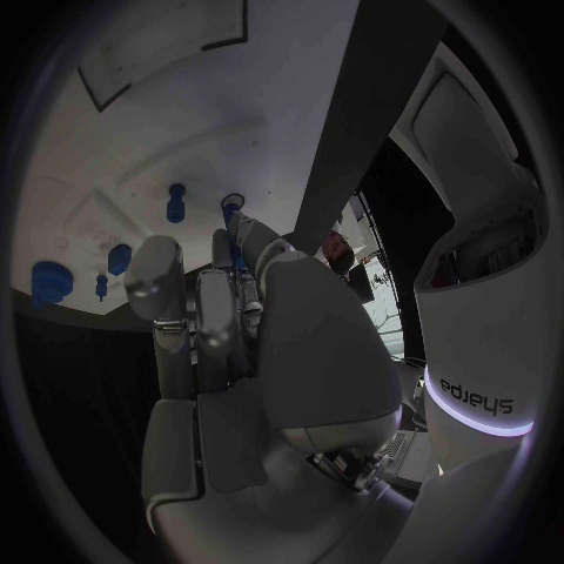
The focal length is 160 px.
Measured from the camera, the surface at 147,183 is 8.0 cm away.
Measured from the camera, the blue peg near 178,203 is 9.1 cm away.
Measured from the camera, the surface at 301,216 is 22.3 cm away.
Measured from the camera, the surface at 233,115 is 7.4 cm away.
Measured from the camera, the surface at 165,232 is 12.8 cm away.
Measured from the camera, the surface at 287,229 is 23.8 cm away.
